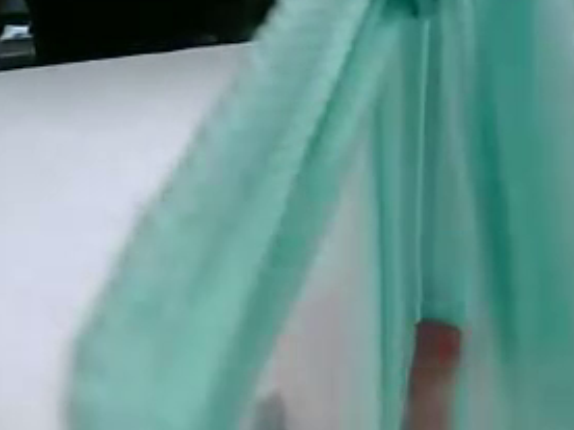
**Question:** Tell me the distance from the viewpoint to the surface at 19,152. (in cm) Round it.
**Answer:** roughly 43 centimetres

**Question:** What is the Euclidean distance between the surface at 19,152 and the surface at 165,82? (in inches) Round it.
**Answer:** roughly 3 inches

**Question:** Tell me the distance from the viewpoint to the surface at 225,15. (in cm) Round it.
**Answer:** roughly 64 centimetres

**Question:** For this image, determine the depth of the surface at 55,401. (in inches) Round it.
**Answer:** roughly 13 inches

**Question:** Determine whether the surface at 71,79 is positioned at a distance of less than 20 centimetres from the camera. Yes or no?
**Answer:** no

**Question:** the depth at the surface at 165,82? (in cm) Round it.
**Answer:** roughly 47 centimetres

